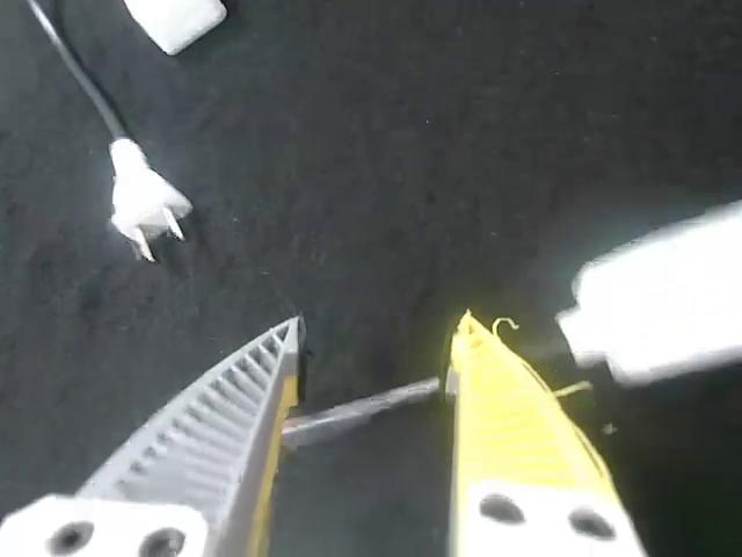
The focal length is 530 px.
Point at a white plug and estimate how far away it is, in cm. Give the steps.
Location: (147, 205)
Endpoints: (113, 223), (162, 177)
Size in pixels = sqrt((162 - 113)^2 + (223 - 177)^2) = 67 px
Actual size: about 2.5 cm
Distance from the camera = focal length * actual size / size in pixels = 530 * 2.5 / 67 = 19.8 cm
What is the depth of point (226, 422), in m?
0.092
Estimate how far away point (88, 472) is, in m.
0.177
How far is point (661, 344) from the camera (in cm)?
12.5
